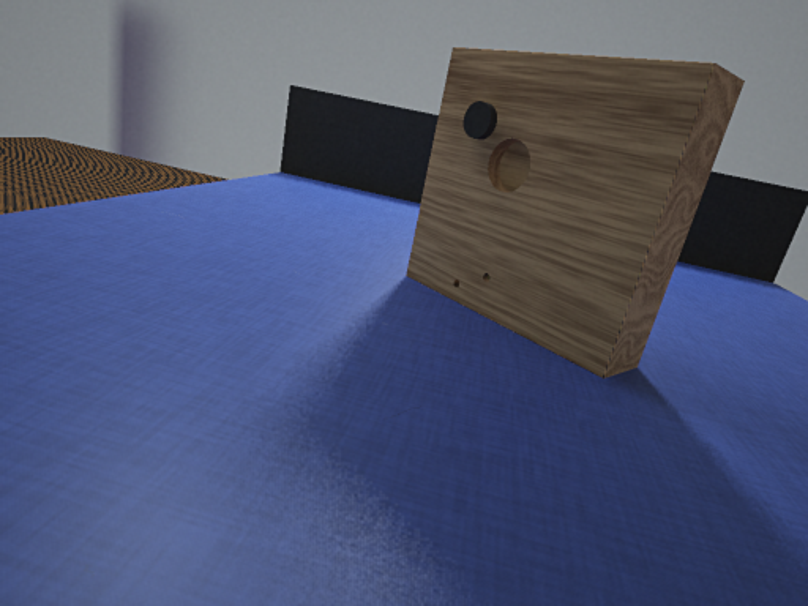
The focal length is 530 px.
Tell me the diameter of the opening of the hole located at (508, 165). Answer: Roughly 36 mm.
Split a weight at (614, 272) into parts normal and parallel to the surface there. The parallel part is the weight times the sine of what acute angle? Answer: Roughly 90 degrees.
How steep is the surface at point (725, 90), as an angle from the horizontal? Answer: Roughly 90 degrees.
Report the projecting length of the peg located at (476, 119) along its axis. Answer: Roughly 7 mm.
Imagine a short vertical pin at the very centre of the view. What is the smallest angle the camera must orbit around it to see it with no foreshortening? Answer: Roughly 19 degrees.
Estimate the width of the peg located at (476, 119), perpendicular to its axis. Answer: Roughly 25 mm.
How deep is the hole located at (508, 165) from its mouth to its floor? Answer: Roughly 13 mm.
